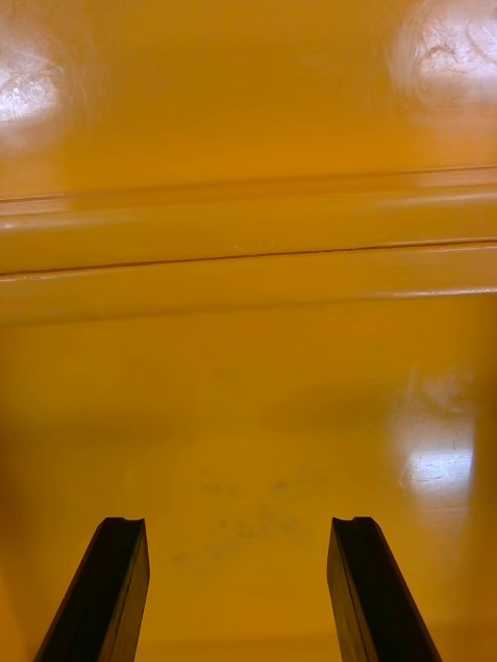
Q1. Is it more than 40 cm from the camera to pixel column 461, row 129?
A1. Nope

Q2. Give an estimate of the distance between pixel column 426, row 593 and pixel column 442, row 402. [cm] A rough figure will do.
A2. 13

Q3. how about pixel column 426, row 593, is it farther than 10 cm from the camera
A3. Yep

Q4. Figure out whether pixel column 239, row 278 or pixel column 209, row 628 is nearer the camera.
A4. pixel column 239, row 278

